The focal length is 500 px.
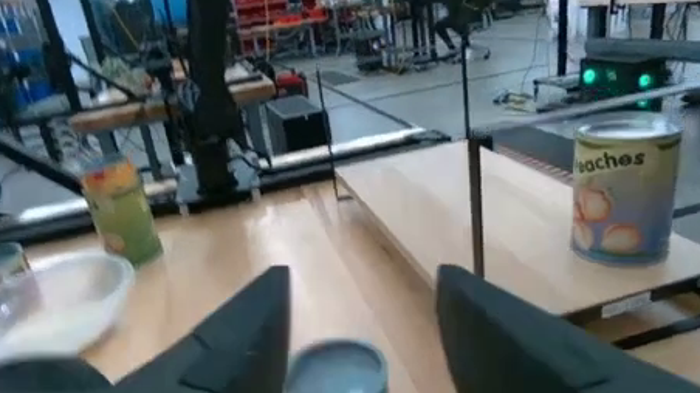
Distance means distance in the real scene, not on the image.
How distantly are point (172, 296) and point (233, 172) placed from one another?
296 mm

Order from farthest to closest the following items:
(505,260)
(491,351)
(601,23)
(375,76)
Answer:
(375,76) → (601,23) → (505,260) → (491,351)

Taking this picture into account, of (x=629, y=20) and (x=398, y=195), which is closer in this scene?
(x=398, y=195)

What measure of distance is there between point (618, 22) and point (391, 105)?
1816 millimetres

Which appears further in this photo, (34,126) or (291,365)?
(34,126)

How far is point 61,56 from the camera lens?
6.237ft

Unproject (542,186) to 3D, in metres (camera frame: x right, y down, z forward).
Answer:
(0.199, -0.010, 0.535)

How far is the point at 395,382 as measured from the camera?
1.170 feet

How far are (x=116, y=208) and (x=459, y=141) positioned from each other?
45.9cm

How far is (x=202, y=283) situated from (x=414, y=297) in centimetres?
22.8

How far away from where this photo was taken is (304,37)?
4.548m

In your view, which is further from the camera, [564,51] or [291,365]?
[564,51]

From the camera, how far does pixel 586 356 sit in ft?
0.218

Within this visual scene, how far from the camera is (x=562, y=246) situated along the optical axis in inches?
16.29

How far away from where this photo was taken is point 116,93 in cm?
215.9

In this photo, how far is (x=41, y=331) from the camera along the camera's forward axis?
457 millimetres

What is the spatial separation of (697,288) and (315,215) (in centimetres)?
41.8

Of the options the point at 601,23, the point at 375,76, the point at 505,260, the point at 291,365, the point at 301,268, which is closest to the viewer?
the point at 291,365

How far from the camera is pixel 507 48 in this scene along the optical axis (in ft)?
14.504

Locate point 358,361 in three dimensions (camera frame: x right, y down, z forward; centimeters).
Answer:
(0.5, 10.0, 30.5)

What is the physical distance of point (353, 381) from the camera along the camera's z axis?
291 mm

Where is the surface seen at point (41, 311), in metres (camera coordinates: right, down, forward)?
(-0.315, 0.118, 0.489)

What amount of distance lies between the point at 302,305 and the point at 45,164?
0.508 m
